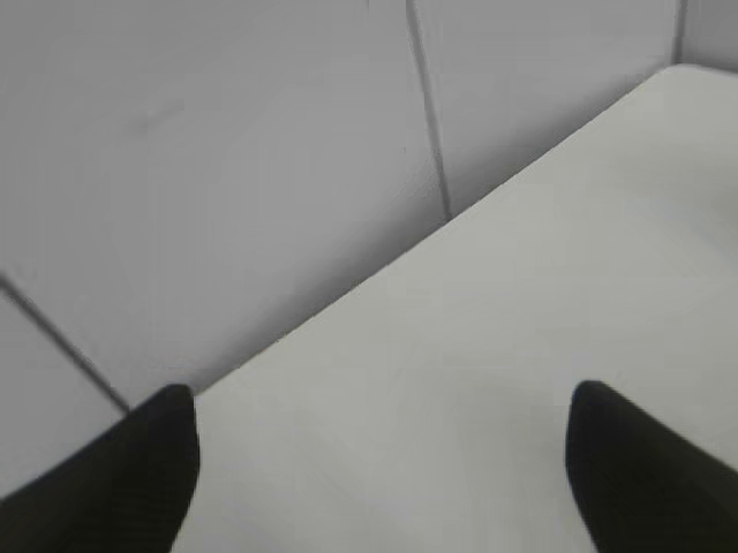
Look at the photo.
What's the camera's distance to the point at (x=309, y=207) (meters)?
0.483 meters
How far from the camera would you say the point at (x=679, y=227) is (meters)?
0.484 meters
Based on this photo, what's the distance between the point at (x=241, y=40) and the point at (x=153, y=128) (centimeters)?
8.1 centimeters
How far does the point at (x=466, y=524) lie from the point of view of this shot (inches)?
13.2 inches
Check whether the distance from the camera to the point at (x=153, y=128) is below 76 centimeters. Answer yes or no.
yes
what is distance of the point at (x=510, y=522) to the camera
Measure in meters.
0.332 meters
